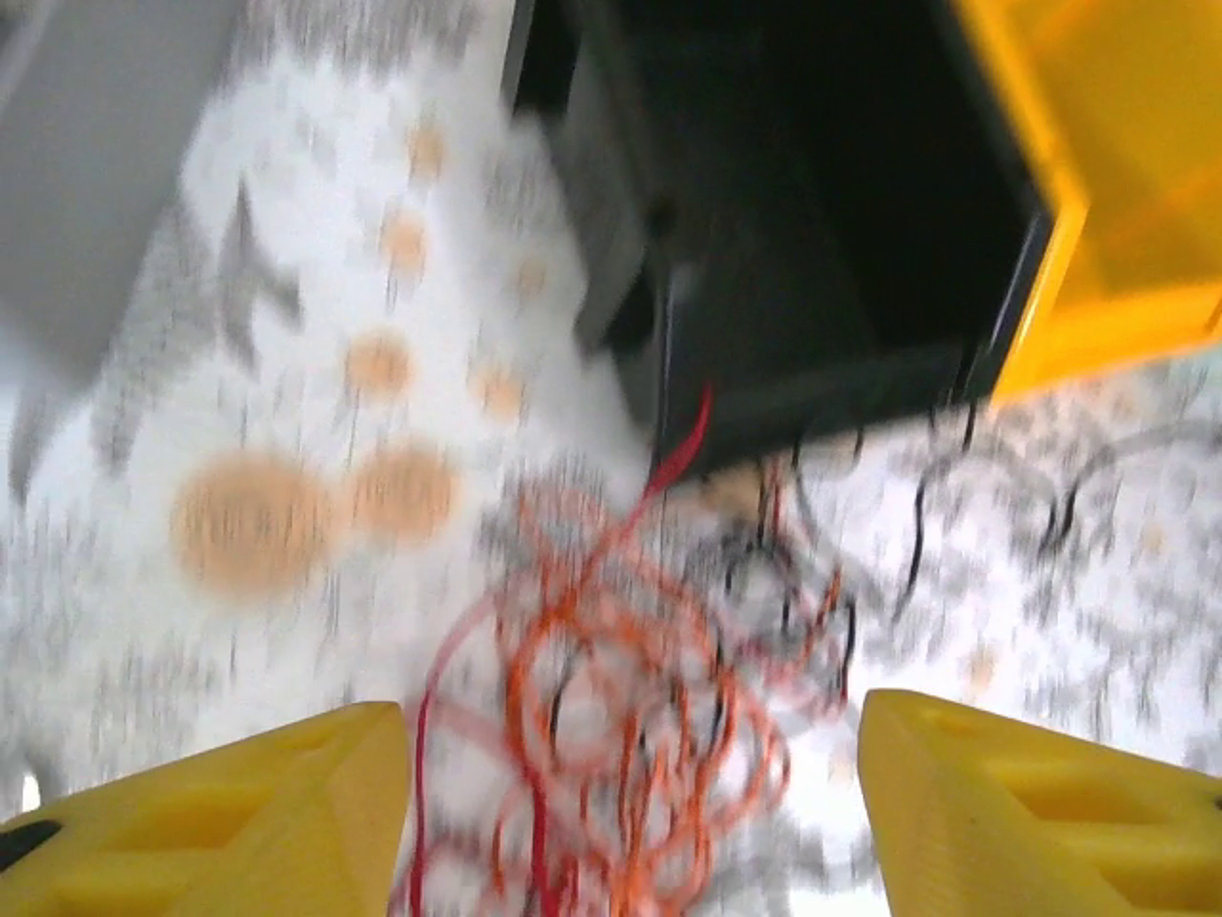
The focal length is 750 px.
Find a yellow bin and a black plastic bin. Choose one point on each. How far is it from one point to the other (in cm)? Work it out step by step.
Yellow bin: pixel (1104, 85), depth: about 28.9 cm
Black plastic bin: pixel (808, 211), depth: about 27.6 cm
Offset across the image: about 13.2 cm
Depth offset = 28.9 - 27.6 = 1.3 cm
Straight-line distance = sqrt(offset across the image^2 + depth offset^2) = sqrt(13.2^2 + 1.3^2) = 13.3 cm
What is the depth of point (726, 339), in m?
0.254
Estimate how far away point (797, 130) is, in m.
0.281
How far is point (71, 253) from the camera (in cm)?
17.4
